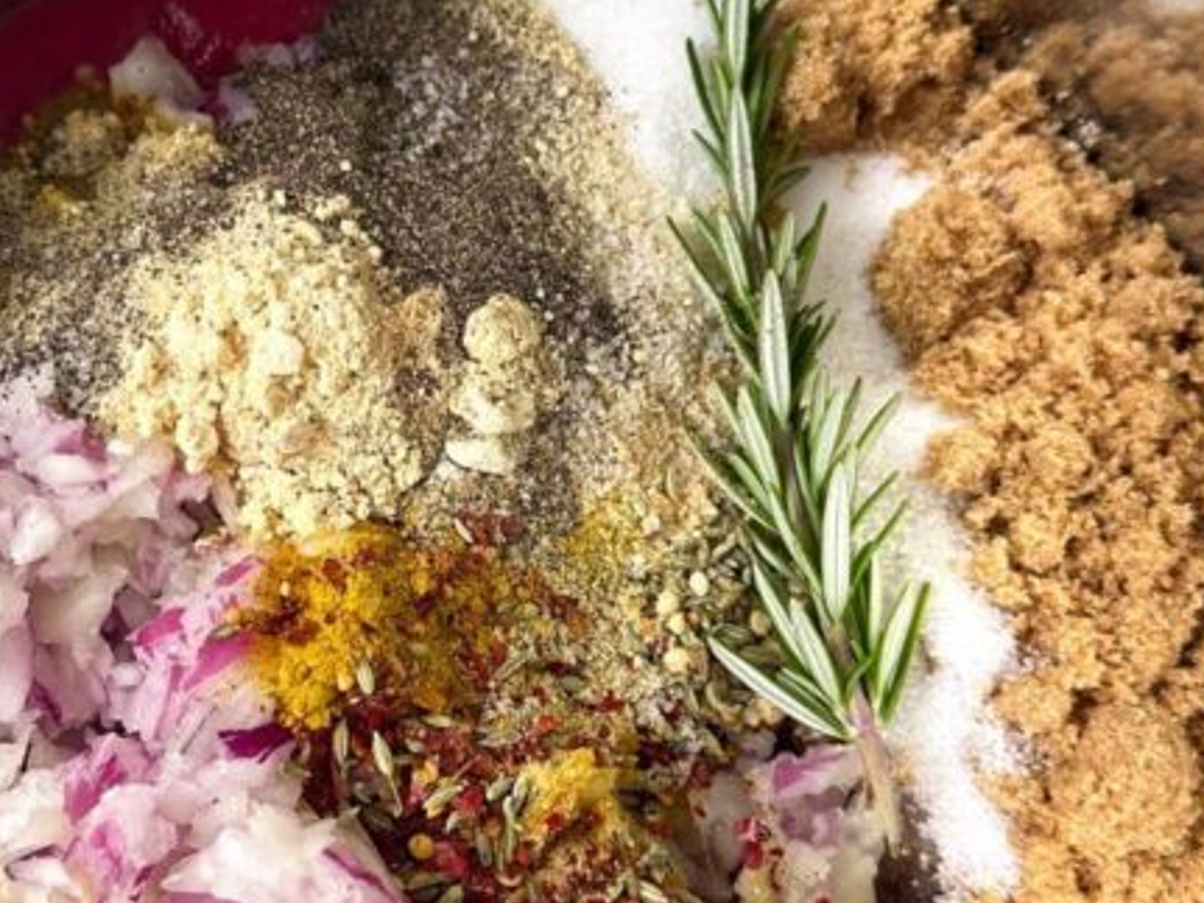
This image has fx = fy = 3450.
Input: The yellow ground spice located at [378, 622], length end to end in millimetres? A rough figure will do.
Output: Around 31 mm.
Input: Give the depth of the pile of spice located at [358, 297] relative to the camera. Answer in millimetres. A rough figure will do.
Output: Around 394 mm.
